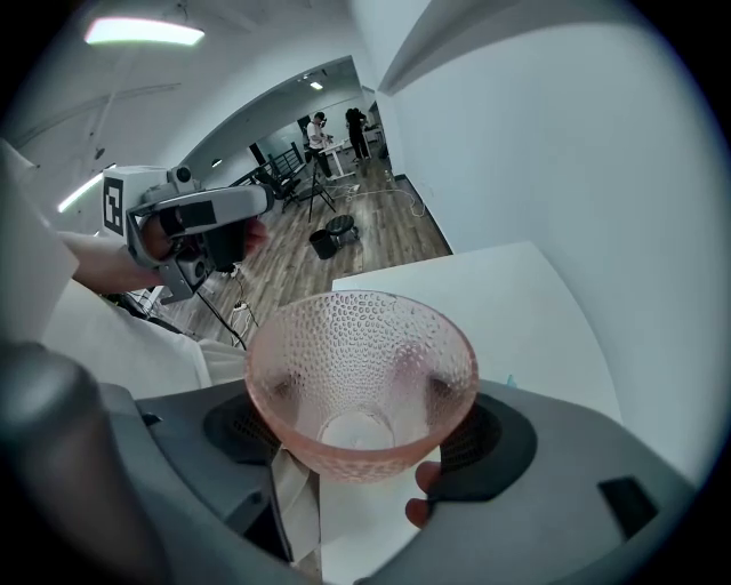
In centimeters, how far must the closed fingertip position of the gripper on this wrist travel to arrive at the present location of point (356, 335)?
2.4

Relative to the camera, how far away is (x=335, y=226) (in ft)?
6.101

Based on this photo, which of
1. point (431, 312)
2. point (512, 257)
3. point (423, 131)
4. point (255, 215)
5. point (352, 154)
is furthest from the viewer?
point (352, 154)

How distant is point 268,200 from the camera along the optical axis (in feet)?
0.414

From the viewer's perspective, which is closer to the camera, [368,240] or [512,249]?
[512,249]

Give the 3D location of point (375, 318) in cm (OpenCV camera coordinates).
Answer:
(1.0, 1.9, 11.2)

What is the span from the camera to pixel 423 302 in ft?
1.265

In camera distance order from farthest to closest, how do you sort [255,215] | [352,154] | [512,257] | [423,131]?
1. [352,154]
2. [423,131]
3. [512,257]
4. [255,215]

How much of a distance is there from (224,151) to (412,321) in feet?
20.490

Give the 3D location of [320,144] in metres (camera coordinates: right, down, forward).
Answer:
(-0.855, -3.091, 3.023)

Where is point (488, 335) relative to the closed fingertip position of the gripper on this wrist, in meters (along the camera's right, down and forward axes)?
(0.259, 0.038, 0.186)

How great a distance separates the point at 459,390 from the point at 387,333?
2.15 inches

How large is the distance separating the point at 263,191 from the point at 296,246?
237.6 cm

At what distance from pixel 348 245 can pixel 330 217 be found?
87.4 cm

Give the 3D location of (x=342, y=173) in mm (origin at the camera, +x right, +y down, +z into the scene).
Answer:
(-421, -2662, 3530)

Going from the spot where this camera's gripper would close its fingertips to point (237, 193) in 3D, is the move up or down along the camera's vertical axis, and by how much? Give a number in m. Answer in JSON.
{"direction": "up", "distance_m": 0.129}

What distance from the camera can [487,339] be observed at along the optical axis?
288mm

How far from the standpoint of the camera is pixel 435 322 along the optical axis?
98 millimetres

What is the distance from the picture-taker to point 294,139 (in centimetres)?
382.4

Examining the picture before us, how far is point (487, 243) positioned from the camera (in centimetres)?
75.4

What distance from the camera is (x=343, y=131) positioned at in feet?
12.021

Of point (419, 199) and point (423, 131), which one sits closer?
point (423, 131)

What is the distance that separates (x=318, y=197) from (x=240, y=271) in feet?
6.866

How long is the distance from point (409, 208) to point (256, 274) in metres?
2.228

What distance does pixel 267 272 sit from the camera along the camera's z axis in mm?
2115

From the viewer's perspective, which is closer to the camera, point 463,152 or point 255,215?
point 255,215

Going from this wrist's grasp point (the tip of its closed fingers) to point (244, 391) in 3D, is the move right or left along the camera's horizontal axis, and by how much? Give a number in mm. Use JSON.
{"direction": "left", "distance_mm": 48}
